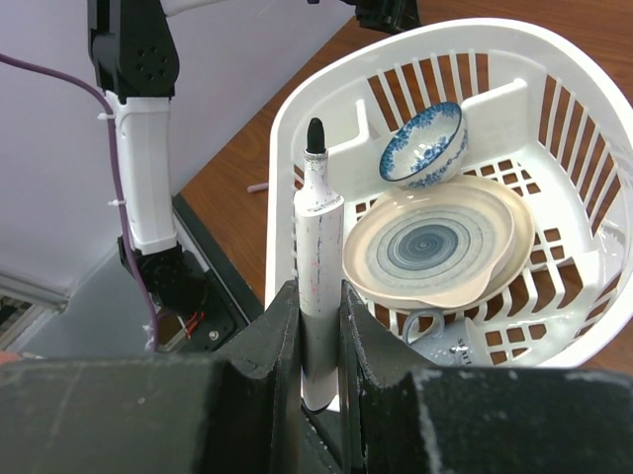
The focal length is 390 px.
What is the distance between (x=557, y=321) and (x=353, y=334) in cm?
37.6

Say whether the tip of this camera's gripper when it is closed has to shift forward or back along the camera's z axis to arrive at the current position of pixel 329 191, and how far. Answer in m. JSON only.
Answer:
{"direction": "back", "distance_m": 0.056}

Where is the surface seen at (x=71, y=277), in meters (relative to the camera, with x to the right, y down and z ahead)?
(-0.519, 0.072, 0.790)

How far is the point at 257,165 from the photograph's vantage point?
714mm

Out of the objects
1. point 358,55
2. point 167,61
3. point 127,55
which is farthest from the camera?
point 358,55

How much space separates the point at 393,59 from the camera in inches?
18.38

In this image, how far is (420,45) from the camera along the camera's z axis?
44.9cm

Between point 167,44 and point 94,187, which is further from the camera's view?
point 94,187

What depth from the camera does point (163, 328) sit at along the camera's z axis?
619mm

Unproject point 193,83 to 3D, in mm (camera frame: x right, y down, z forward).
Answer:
(-242, -295, 712)

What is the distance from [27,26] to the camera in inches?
21.30

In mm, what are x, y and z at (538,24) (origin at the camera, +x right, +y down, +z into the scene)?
(318, -326, 571)

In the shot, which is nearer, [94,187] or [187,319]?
[187,319]

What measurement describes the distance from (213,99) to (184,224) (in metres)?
0.250

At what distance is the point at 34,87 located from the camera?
0.584m

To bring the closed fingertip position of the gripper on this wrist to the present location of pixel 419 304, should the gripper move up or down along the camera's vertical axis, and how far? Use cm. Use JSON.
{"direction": "down", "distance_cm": 3.8}

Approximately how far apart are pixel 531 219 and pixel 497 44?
7.46 inches

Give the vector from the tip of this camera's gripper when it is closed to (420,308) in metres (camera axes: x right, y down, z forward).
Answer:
(0.091, 0.043, 0.211)

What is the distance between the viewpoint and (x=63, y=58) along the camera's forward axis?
0.584 m

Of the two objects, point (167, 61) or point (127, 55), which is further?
point (167, 61)

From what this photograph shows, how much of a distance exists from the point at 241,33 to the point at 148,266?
18.58 inches

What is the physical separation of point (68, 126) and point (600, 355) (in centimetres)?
80.0

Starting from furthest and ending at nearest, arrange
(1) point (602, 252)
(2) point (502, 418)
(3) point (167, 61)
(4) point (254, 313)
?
(4) point (254, 313), (3) point (167, 61), (1) point (602, 252), (2) point (502, 418)

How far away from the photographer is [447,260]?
39.6 centimetres

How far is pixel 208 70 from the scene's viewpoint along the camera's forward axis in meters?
0.715

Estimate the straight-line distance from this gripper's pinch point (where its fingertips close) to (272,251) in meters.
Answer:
0.248

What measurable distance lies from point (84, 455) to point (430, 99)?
0.569 metres
